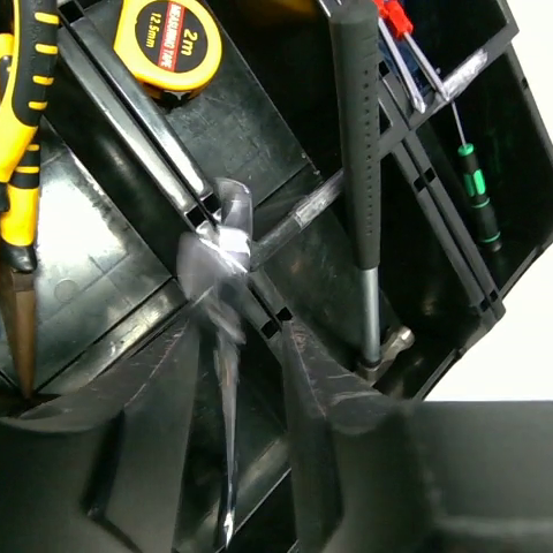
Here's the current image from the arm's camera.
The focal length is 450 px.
Is the tape measure at (167, 39) on the gripper's line, within 3.5 centimeters? Write 1 for yes and 0 for no.
0
